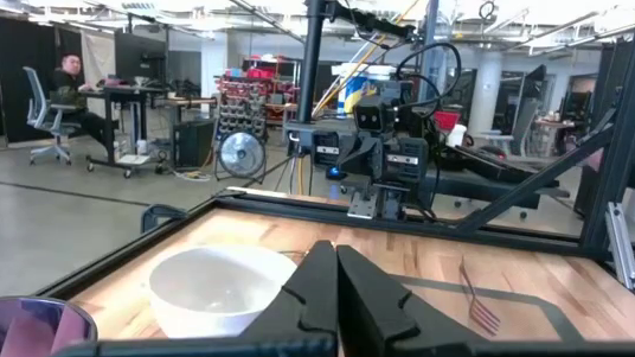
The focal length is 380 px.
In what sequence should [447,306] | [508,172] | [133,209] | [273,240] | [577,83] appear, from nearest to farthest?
[447,306] < [273,240] < [508,172] < [133,209] < [577,83]

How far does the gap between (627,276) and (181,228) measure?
0.557 m

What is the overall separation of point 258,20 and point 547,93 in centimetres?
297.4

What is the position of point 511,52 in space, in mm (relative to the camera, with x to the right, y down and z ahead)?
(1823, -1183, 3713)

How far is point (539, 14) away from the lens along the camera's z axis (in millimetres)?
3600

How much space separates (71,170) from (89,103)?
806 mm

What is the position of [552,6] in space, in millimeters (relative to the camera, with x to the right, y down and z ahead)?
(2110, -1543, 3557)

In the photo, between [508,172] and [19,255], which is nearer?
[508,172]

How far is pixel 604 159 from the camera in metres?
0.630

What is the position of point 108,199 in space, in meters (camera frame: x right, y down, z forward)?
(-1.421, 0.145, 2.539)

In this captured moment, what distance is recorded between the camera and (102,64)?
4.061 m

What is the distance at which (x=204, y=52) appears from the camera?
13.681 ft

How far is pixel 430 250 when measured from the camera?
19.41 inches

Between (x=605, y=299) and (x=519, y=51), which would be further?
(x=519, y=51)

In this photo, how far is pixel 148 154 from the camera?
138.98 inches

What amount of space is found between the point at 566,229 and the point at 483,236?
150mm

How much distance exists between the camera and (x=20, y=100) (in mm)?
3658

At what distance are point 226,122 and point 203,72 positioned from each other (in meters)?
1.075

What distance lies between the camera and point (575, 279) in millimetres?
442

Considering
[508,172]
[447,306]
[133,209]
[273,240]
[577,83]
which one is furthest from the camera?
[577,83]

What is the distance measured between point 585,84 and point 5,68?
17.699 feet

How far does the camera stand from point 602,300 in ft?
1.332
